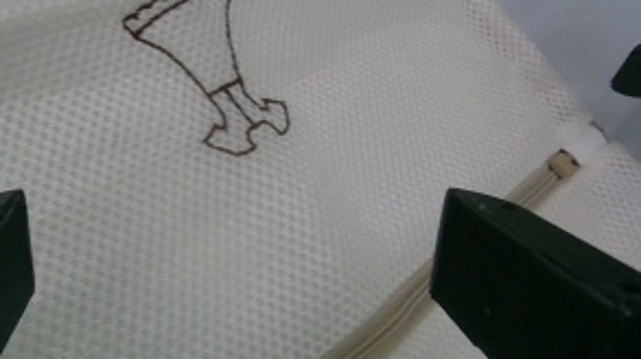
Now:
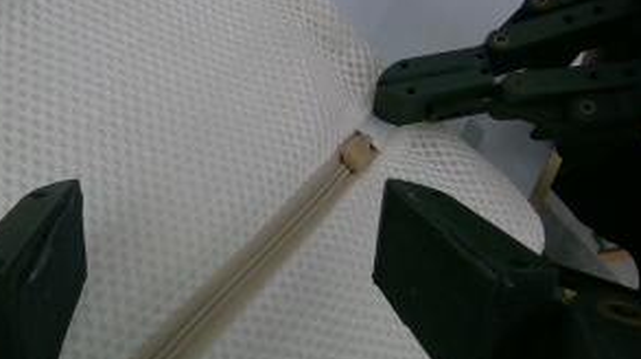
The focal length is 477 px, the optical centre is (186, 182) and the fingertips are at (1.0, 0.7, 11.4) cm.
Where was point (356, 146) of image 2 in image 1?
[561, 160]
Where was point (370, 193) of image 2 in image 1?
[576, 196]
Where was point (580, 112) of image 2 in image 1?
out of view
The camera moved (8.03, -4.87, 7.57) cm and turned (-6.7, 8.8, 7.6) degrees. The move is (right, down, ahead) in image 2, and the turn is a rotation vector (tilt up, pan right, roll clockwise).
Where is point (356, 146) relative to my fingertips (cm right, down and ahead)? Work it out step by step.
Match in image 1: (561, 160)
Lens distortion: small
Without the rotation = (561, 160) rotated by (6.7, -8.8, -7.6) degrees = (451, 67)
Parallax in x = 451 - 356 = 95 px
Pixels from centre = 451 - 186 = 265 px
Depth = (focal length × move right - pixels from centre × move ahead) / parallax = (477 × 8.03 - 265 × 7.57) / 95 = (3830.31 - 2006.05) / 95 = 1824.26 / 95 = 19.2 cm
Right of the camera = (x - centre x) × depth / focal length = (356 - 186) × 19.2 / 477 = 6.8 cm
Down from the camera = (y - centre y) × depth / focal length = (146 - 182) × 19.2 / 477 = -1.4 cm
From the fingertips = (right, down, depth) - fingertips = (6.8, -1.4, 19.2) - (1.0, 0.7, 11.4) = (5.8, -2.1, 7.8) cm
Between the fingers? no
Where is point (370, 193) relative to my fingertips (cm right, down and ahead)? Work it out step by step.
Match in image 1: (576, 196)
Lens distortion: small
Without the rotation = (576, 196) rotated by (6.7, -8.8, -7.6) degrees = (465, 99)
Parallax in x = 465 - 370 = 95 px
Pixels from centre = 465 - 186 = 279 px
Depth = (focal length × move right - pixels from centre × move ahead) / parallax = (477 × 8.03 - 279 × 7.57) / 95 = (3830.31 - 2112.03) / 95 = 1718.28 / 95 = 18.1 cm
Right of the camera = (x - centre x) × depth / focal length = (370 - 186) × 18.1 / 477 = 7.0 cm
Down from the camera = (y - centre y) × depth / focal length = (193 - 182) × 18.1 / 477 = 0.4 cm
From the fingertips = (right, down, depth) - fingertips = (7.0, 0.4, 18.1) - (1.0, 0.7, 11.4) = (6.0, -0.3, 6.7) cm
Between the fingers? no
